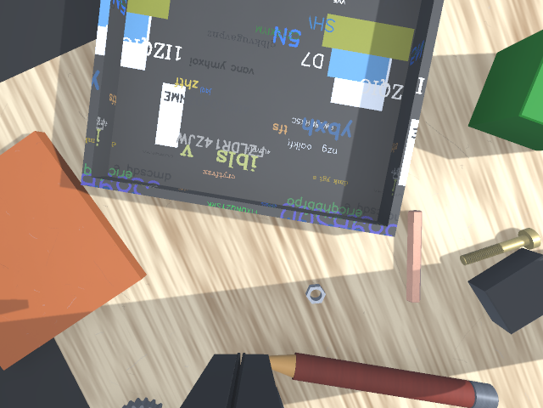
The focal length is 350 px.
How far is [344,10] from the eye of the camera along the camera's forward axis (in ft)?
0.60

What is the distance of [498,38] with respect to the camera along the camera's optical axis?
0.618 feet

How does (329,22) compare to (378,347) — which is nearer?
(329,22)

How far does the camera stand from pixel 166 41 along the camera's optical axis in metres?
0.19

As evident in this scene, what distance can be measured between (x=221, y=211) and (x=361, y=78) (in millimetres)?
105

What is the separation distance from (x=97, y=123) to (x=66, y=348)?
13.4cm

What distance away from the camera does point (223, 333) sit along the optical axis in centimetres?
20.6

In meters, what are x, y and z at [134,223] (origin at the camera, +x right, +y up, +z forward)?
(-0.078, -0.011, 0.199)

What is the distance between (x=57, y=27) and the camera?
188mm

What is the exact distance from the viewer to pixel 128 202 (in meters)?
0.20

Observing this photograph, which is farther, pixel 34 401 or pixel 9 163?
pixel 34 401

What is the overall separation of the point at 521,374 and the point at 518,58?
0.18m

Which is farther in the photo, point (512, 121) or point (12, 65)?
point (12, 65)

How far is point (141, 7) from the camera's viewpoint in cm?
18.4

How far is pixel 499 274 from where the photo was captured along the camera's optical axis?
7.50 inches

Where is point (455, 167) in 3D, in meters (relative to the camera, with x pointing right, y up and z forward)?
(0.103, 0.021, 0.196)

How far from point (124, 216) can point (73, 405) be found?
121 millimetres

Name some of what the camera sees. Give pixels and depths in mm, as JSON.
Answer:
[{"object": "nut", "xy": [315, 299], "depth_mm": 201}, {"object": "block", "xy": [512, 290], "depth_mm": 185}, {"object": "marker", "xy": [385, 381], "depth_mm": 195}, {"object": "tray", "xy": [262, 104], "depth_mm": 189}, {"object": "bolt", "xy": [521, 240], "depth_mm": 192}, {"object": "tile", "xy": [52, 249], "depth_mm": 192}]
